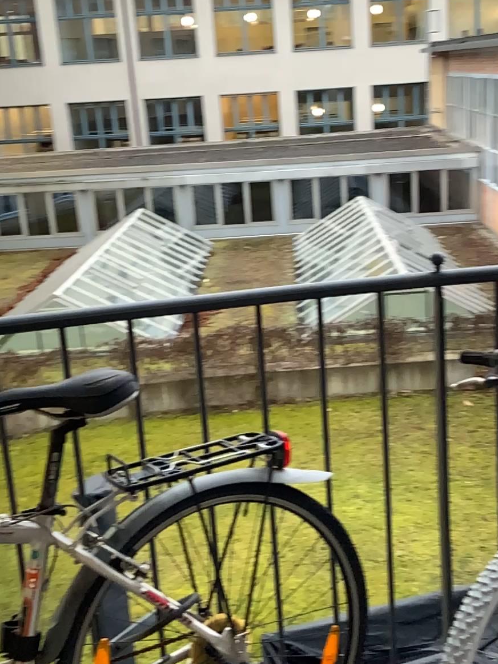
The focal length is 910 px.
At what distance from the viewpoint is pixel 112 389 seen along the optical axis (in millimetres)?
1625

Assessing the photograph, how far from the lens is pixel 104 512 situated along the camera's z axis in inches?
65.5

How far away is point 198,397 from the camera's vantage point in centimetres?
184

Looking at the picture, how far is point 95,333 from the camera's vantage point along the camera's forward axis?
1794 millimetres

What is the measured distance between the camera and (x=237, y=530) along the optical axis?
1905mm

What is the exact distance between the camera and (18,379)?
5.63ft

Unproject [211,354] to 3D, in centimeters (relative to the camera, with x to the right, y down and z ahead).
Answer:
(-8, 5, 185)

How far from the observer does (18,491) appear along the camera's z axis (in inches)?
64.3

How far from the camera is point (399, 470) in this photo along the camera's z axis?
1982mm

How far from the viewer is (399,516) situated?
6.56 feet

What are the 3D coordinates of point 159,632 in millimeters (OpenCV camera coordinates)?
(-177, 600, 1835)
